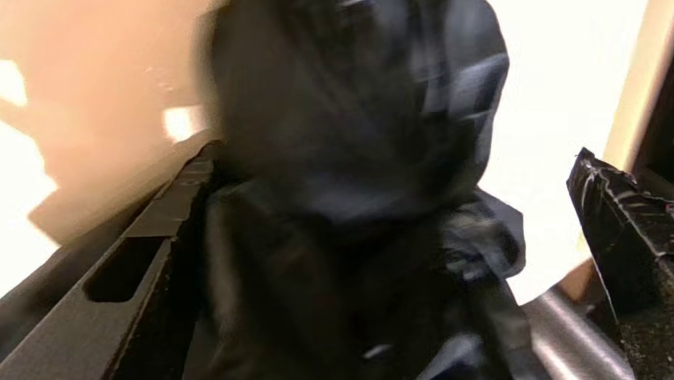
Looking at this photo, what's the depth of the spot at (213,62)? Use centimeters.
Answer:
8.6 cm from the camera.
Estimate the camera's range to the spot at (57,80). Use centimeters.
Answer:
The depth is 11.1 cm.
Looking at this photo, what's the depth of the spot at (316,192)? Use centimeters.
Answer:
Maybe 8.8 cm.
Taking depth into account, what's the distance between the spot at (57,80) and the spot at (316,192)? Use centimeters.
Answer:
Just about 7.0 cm.
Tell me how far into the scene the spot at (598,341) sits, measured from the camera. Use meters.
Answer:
Depth: 0.545 m.
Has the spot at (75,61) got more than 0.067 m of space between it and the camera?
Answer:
yes
